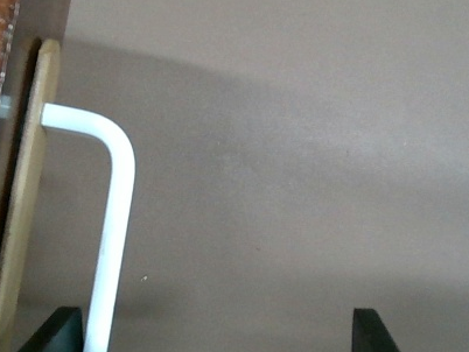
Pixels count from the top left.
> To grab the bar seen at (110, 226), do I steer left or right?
left
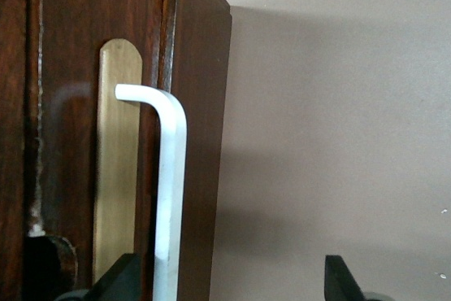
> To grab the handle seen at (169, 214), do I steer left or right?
left
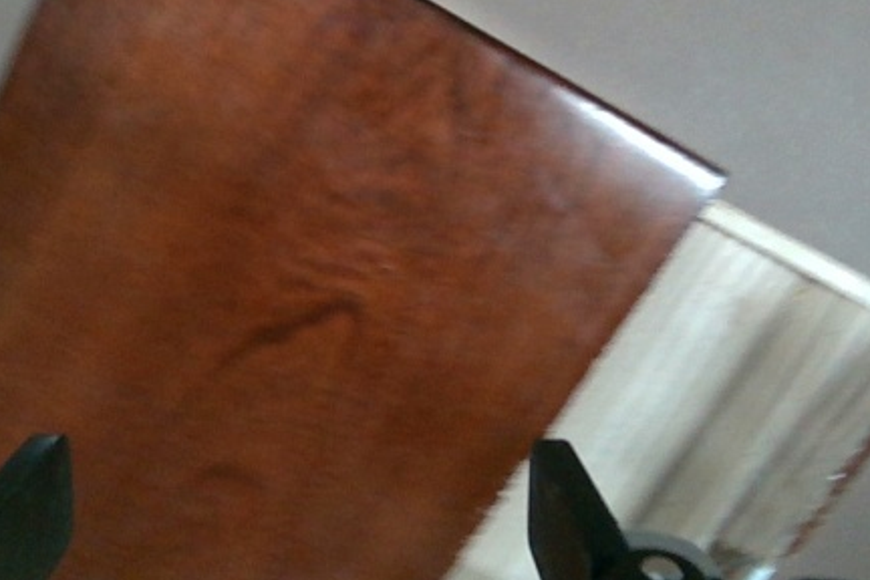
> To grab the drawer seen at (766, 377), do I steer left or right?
right
